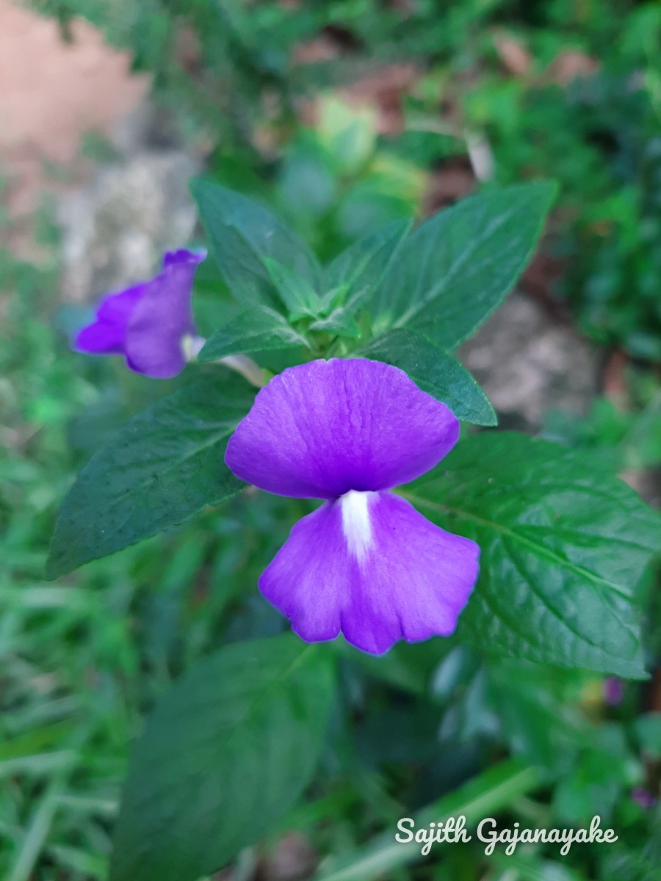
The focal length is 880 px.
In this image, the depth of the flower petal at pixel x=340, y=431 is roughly nine centimetres.
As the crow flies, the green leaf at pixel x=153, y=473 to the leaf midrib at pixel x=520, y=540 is five centimetres.
